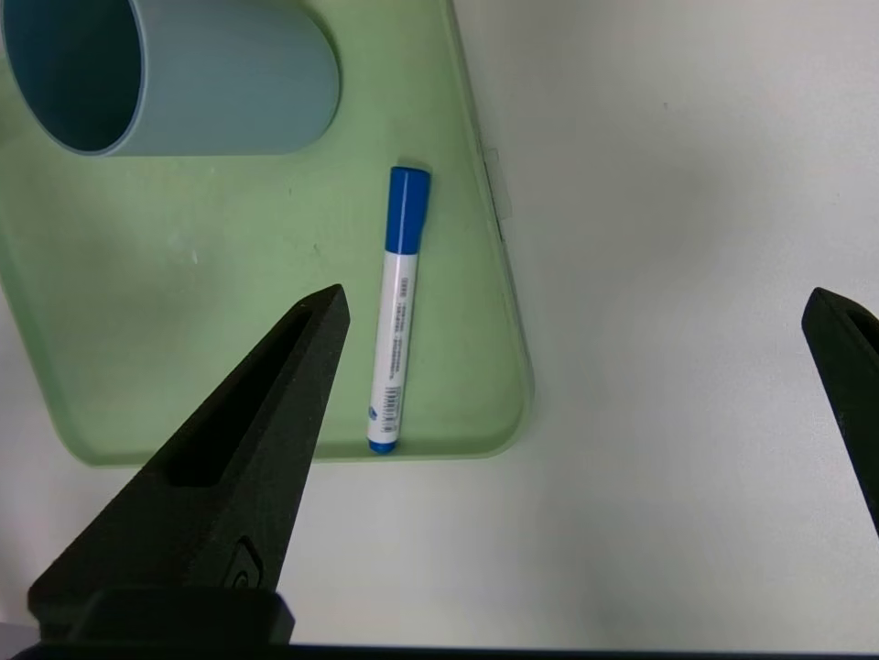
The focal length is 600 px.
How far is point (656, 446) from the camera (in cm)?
26.6
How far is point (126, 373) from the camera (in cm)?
39.8
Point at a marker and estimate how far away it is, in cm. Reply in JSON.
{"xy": [409, 180], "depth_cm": 26.3}
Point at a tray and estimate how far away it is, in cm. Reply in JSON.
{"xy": [161, 253], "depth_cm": 35.6}
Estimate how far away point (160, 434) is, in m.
0.400
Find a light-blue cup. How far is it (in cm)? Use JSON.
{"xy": [153, 76], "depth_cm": 18.6}
